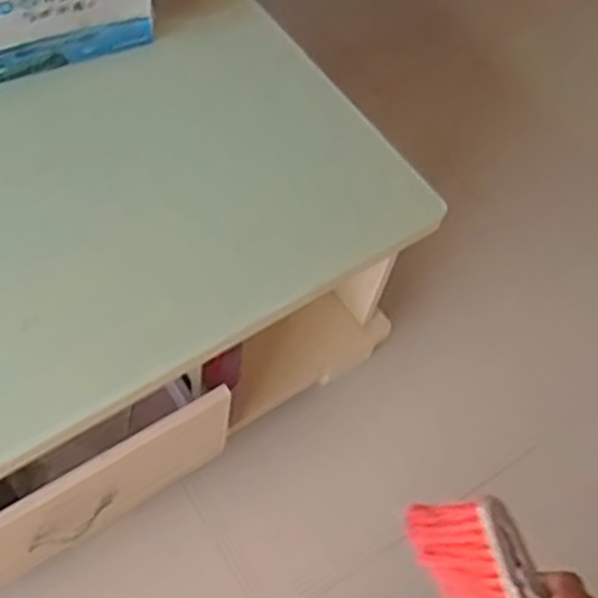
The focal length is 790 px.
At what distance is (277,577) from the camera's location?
1.212 meters

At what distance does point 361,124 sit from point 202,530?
65.7 cm

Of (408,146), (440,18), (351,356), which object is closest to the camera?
(351,356)

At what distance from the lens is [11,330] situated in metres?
1.124

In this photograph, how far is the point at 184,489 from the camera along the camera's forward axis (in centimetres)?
122.9

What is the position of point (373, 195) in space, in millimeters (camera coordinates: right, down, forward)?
(114, -160, 1215)

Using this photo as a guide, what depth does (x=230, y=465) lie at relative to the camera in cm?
125.0

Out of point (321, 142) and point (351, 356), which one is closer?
point (321, 142)

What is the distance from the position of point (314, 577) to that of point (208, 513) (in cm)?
18.2

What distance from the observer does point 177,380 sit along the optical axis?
1.098 meters

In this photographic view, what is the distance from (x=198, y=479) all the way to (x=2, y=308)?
0.400 meters

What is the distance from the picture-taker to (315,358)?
1335 millimetres

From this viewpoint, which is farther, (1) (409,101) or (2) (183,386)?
(1) (409,101)

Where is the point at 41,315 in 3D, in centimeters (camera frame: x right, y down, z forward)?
(-38.4, 2.5, 116.2)

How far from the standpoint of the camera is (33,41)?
3.398ft

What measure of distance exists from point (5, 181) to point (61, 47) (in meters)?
0.220

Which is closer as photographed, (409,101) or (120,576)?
(120,576)

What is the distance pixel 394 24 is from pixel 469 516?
1.784 metres

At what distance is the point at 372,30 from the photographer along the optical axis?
2.197 metres

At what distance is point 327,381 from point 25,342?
1.647ft

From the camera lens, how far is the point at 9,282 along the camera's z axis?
1.135m

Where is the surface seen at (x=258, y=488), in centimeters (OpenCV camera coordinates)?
(-6.4, 29.1, 123.3)

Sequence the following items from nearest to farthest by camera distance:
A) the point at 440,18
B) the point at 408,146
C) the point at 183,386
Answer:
the point at 183,386, the point at 440,18, the point at 408,146
